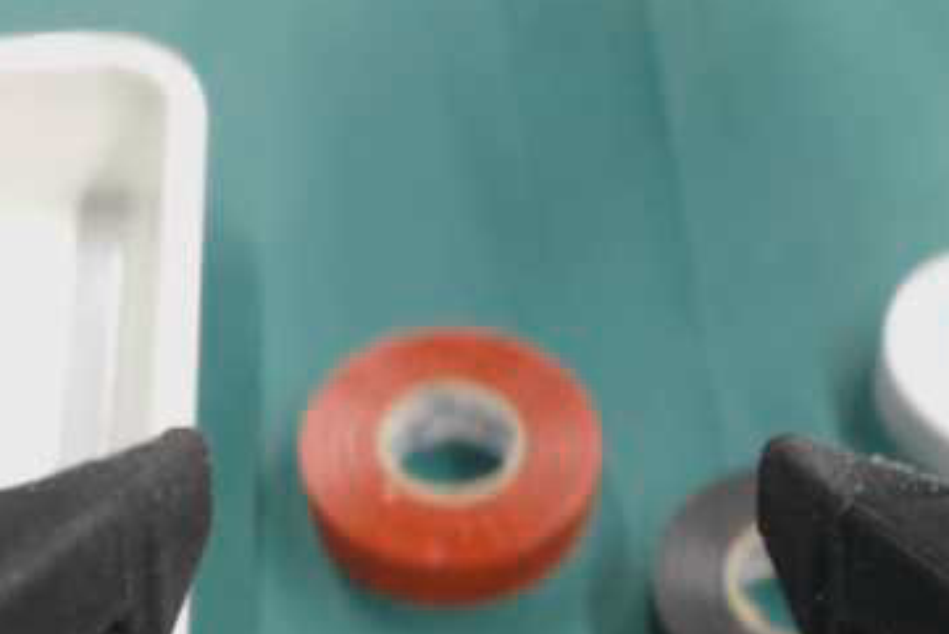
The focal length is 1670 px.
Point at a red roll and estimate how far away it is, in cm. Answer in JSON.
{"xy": [361, 490], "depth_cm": 40.3}
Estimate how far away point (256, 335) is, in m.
0.460
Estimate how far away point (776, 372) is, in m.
0.453
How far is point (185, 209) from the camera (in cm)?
43.6
